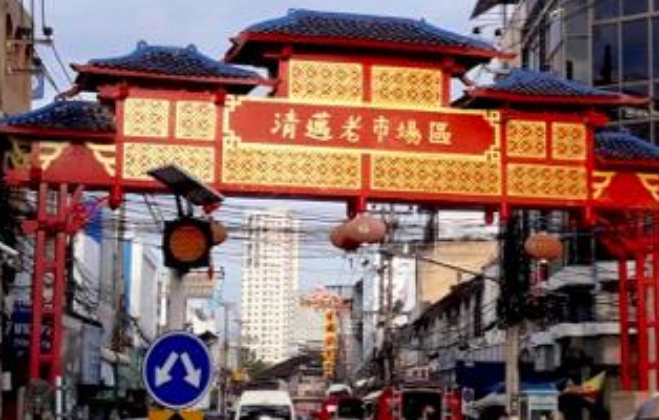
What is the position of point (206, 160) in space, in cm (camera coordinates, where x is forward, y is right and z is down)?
(2565, -238, -95)

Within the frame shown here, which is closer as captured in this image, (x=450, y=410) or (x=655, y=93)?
(x=450, y=410)

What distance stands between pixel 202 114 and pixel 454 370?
2369cm

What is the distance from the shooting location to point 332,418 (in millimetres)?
44709

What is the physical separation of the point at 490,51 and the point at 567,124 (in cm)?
253

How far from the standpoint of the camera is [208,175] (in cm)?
2559

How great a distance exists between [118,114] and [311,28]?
4125 millimetres

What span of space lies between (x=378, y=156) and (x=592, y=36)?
13.8 metres

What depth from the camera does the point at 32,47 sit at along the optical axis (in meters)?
37.0

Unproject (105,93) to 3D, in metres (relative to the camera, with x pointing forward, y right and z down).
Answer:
(25.69, -4.30, -2.24)

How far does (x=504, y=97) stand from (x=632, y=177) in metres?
3.61

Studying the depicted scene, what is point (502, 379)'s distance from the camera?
4394 centimetres

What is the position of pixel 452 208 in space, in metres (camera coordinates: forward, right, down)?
(27.24, 2.60, -0.02)

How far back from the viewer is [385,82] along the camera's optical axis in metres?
25.9

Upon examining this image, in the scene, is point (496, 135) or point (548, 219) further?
point (548, 219)

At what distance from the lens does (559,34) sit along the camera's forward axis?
38347mm

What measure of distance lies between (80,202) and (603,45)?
17.3 metres

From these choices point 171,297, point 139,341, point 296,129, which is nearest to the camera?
point 171,297

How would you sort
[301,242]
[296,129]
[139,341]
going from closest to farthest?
[296,129], [301,242], [139,341]

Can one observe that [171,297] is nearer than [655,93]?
Yes

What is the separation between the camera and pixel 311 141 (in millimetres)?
25601

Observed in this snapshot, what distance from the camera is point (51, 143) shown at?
26054mm

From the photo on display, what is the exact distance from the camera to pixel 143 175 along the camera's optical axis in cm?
2576
